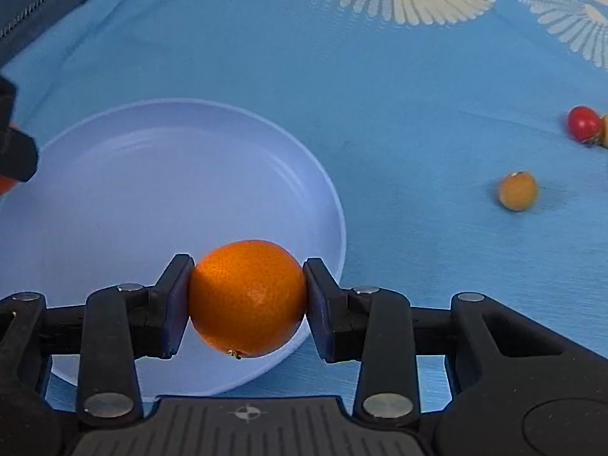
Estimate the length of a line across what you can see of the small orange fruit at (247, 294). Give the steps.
Real size ≈ 3.1 cm
Edge pixels: (247, 240), (247, 356)
Size in the image = 356 - 240 = 116 px
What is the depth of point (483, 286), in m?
0.244
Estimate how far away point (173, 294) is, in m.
0.104
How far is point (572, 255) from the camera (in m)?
0.253
